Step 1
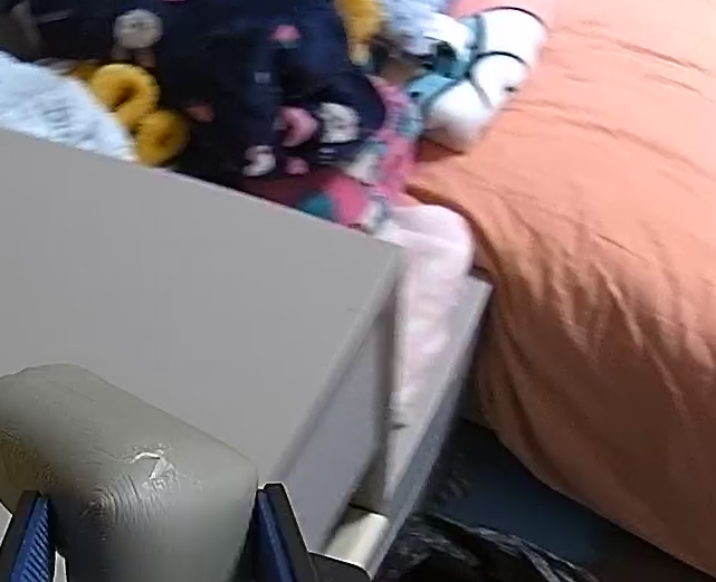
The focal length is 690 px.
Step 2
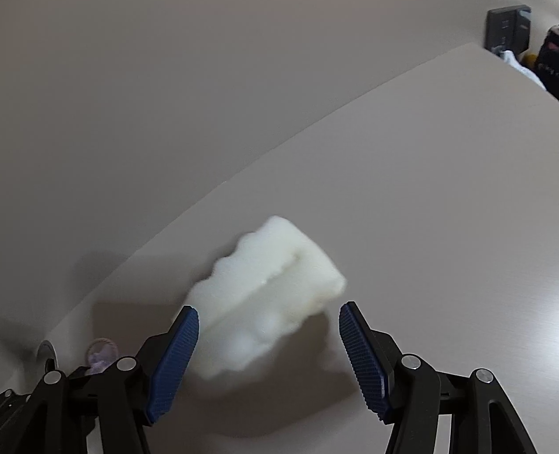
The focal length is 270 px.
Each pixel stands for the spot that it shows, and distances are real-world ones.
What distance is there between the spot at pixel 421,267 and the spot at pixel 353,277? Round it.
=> 4 centimeters
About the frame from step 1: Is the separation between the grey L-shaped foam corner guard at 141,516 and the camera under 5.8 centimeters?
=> no
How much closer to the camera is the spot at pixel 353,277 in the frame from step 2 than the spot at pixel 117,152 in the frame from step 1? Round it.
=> 32 centimeters
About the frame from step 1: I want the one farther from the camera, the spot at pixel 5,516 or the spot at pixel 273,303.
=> the spot at pixel 273,303
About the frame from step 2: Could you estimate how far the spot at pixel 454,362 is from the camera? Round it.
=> 10 centimeters
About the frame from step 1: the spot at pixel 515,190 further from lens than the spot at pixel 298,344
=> yes
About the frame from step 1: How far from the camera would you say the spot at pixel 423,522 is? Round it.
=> 75 centimeters
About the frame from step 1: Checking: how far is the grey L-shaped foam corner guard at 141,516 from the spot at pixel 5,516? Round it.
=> 18 centimeters
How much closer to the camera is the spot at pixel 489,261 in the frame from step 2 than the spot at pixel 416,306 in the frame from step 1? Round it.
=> 51 centimeters
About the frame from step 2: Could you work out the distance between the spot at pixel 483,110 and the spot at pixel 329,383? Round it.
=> 22 centimeters
